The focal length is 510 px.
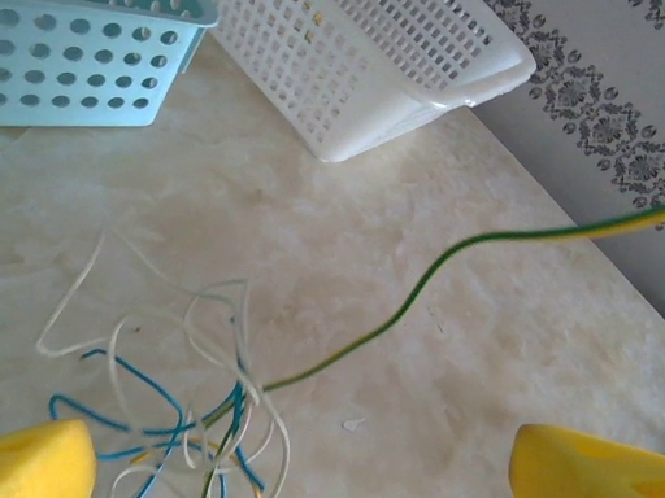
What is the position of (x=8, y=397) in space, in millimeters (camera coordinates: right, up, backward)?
(-126, -58, -187)

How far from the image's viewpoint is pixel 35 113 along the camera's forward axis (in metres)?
0.25

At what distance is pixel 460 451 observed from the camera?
302mm

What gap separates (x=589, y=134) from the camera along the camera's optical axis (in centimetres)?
63.3

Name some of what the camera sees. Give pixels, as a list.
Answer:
- cables (235, 401)

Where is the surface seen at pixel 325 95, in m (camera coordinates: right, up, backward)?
(-0.005, 0.103, -0.346)

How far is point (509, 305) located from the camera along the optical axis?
422 mm

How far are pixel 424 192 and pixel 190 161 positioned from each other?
0.706 ft

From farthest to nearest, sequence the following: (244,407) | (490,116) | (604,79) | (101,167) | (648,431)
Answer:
1. (490,116)
2. (604,79)
3. (648,431)
4. (101,167)
5. (244,407)

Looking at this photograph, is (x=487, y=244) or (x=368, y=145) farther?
(x=487, y=244)

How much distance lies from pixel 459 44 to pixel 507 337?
28.5 centimetres

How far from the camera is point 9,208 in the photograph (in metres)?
0.23

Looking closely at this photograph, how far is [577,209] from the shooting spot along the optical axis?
0.67 metres

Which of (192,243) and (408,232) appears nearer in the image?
(192,243)

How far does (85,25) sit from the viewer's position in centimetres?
22.3

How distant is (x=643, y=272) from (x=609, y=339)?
21.1 cm

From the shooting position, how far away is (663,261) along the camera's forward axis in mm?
630

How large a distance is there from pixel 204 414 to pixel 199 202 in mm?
127
